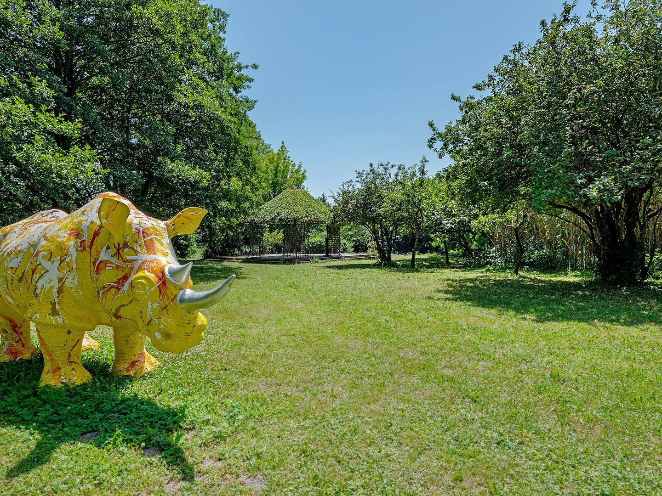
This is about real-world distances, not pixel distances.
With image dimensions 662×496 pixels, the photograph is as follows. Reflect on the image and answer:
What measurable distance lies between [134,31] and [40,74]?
3.51 meters

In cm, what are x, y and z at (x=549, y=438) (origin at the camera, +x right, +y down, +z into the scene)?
(211, 185, 312)

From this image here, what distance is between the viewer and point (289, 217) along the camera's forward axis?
22.0 m

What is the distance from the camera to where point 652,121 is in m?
8.50

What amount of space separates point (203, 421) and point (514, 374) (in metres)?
4.09

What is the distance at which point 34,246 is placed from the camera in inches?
141

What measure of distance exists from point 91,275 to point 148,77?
10.7m

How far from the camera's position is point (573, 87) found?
9327 mm

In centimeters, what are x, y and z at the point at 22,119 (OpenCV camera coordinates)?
(-723, -301, 736)

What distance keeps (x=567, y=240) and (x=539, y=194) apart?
880 cm

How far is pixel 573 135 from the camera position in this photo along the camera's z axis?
9.46 metres

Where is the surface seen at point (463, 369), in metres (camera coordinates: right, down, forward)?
(1.92, 1.77, 4.66)

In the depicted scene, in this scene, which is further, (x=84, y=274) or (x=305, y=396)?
(x=305, y=396)

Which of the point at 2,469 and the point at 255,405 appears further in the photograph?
the point at 255,405

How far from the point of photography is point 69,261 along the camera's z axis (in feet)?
10.8

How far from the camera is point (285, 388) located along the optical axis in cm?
407

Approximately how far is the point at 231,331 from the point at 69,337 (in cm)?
316

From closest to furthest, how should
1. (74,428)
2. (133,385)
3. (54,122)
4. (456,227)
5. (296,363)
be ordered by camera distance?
1. (74,428)
2. (133,385)
3. (296,363)
4. (54,122)
5. (456,227)

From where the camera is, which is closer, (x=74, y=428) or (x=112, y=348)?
(x=74, y=428)

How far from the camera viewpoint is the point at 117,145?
10869 mm

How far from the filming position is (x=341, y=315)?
7.65 meters

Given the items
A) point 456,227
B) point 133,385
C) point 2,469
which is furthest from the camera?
point 456,227

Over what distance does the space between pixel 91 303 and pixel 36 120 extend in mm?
7153
